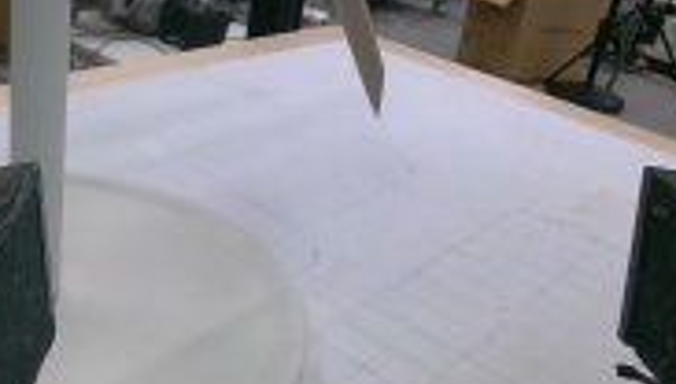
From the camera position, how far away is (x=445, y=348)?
33.5 centimetres

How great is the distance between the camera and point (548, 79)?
3.07m

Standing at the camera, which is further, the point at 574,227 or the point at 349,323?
the point at 574,227

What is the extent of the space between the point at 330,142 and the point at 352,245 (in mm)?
124

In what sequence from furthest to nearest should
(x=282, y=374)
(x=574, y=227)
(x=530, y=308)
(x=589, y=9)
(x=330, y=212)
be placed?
(x=589, y=9) → (x=574, y=227) → (x=330, y=212) → (x=530, y=308) → (x=282, y=374)

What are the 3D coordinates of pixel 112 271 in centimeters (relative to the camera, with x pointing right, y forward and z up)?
(-9.1, 31.6, -3.2)

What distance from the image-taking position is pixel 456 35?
11.029 ft

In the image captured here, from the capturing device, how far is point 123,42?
7.836 ft

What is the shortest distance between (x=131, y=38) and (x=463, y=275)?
220.8cm

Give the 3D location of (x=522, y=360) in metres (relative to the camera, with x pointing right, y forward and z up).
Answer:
(0.075, 0.339, -0.069)

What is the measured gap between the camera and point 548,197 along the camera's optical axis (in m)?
0.50

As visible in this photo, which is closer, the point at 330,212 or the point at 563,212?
the point at 330,212

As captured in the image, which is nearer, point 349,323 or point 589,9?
point 349,323

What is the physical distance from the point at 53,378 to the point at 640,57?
355.4cm

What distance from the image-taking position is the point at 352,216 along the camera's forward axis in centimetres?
42.3

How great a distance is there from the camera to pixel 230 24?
2479 millimetres

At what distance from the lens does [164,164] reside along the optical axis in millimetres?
436

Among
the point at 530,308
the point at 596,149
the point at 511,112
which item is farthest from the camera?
the point at 511,112

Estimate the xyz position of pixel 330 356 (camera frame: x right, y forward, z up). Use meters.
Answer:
(-0.004, 0.315, -0.064)

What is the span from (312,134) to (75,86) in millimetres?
166

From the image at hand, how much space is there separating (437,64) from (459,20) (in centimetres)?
295.1

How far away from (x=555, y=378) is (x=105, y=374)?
0.18 metres

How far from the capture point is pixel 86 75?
55.2 centimetres
